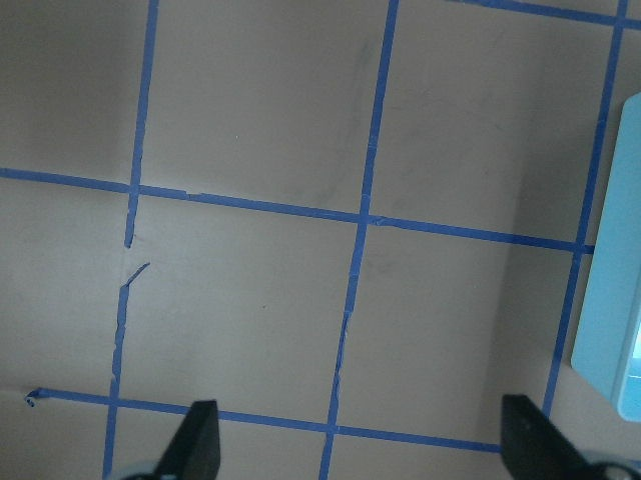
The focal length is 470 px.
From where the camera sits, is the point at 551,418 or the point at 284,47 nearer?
the point at 284,47

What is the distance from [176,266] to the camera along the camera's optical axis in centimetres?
50.8

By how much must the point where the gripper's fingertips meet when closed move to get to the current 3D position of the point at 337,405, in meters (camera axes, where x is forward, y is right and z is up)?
(0.366, 0.005, -0.130)

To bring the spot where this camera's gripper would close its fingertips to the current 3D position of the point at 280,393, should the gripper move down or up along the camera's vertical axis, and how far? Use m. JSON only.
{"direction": "down", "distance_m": 0.115}

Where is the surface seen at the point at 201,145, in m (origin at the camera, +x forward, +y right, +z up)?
(0.493, -0.128, 0.100)

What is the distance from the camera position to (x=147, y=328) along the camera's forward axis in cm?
51.5

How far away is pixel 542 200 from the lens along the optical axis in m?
0.502

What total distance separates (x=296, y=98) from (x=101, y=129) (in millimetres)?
209

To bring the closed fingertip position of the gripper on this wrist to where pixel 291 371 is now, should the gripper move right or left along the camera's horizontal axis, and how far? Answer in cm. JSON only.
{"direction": "left", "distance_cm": 4.6}

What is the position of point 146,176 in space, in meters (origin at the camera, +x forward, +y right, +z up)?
(0.497, -0.187, 0.068)

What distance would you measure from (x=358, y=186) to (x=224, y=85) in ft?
0.574

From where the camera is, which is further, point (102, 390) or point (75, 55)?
point (102, 390)

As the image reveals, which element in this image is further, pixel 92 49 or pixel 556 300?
pixel 556 300

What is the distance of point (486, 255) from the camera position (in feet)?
1.669

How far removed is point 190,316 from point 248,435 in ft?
0.499

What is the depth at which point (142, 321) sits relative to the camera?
515 mm

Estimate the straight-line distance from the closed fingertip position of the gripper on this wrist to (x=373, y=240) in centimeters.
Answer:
35.3

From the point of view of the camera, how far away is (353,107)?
490mm

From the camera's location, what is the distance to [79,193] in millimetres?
499

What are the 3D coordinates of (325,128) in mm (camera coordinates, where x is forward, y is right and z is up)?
(492, 3, 118)

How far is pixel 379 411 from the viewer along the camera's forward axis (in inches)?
20.76

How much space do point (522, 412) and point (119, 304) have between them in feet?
1.551

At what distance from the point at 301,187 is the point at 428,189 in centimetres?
13.5

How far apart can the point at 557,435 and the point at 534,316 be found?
0.437m

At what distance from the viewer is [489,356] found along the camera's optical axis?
0.521 metres
